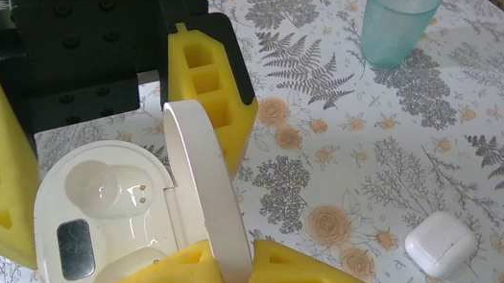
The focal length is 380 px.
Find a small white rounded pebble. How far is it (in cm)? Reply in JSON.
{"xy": [440, 244], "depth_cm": 32.8}
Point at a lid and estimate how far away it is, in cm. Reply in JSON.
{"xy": [204, 186], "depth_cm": 8.0}
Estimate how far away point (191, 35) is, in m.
0.14
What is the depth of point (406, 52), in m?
0.45
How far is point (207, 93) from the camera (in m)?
0.14
